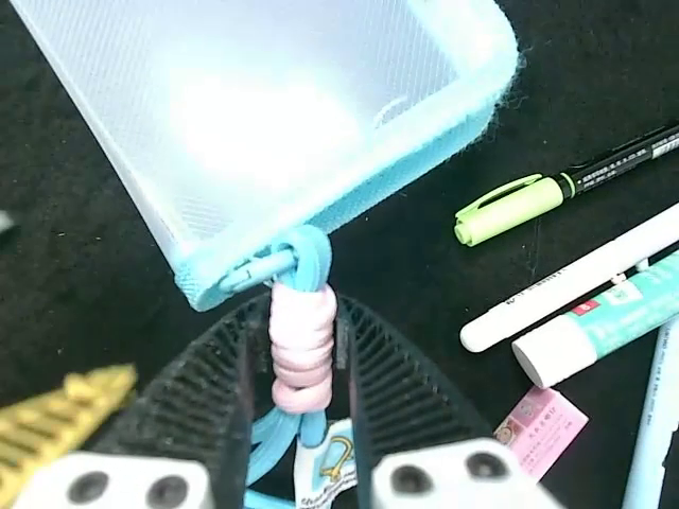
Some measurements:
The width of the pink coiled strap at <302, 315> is 0.015 metres.
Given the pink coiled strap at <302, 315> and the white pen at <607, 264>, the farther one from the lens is the white pen.
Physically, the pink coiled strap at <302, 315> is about 0.032 metres in length.
